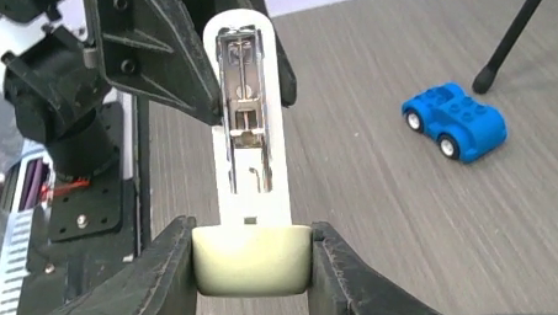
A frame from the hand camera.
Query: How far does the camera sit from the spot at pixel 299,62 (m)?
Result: Close to 0.659 m.
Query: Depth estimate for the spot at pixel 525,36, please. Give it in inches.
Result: I'd say 25.1 in.
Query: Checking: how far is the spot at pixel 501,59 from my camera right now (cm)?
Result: Somewhere near 55.1 cm.
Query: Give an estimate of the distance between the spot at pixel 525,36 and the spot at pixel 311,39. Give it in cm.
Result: About 25.6 cm apart.
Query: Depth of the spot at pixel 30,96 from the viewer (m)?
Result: I'd say 0.447 m.
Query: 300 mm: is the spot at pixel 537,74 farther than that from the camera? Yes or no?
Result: yes
